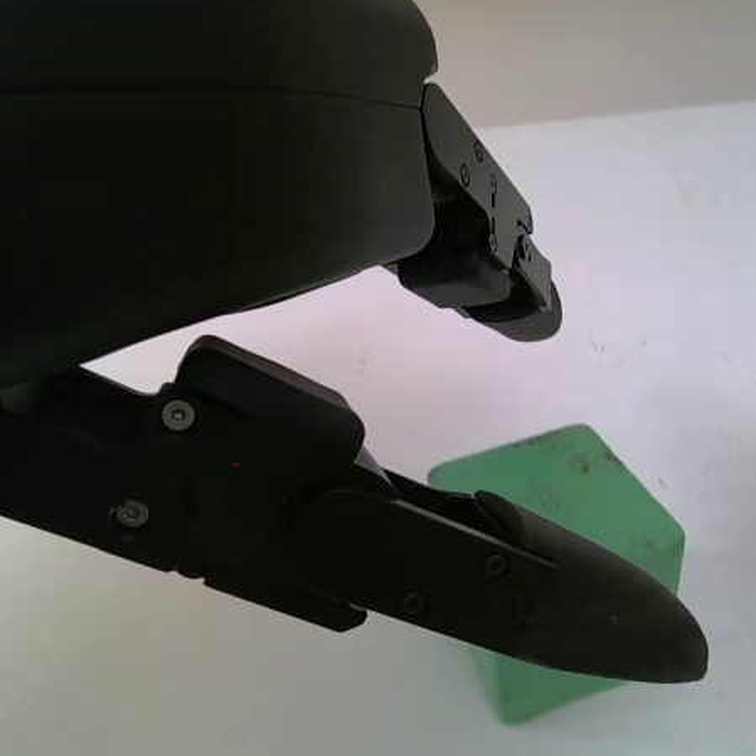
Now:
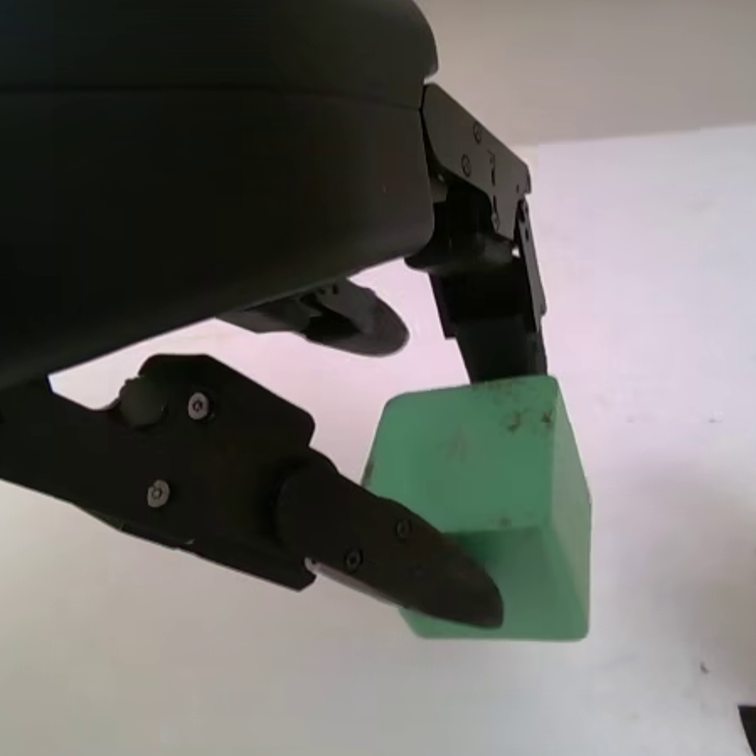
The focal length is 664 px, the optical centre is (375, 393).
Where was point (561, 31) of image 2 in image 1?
out of view
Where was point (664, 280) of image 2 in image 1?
out of view
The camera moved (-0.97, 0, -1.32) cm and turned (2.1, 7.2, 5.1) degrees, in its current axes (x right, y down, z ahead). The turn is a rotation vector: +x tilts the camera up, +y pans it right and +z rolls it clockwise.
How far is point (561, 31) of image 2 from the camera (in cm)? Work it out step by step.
In image 1: out of view, so can't triangulate
Estimated depth ≈ 40.7 cm
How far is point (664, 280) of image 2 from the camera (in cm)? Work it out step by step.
In image 1: out of view, so can't triangulate
Estimated depth ≈ 30.7 cm
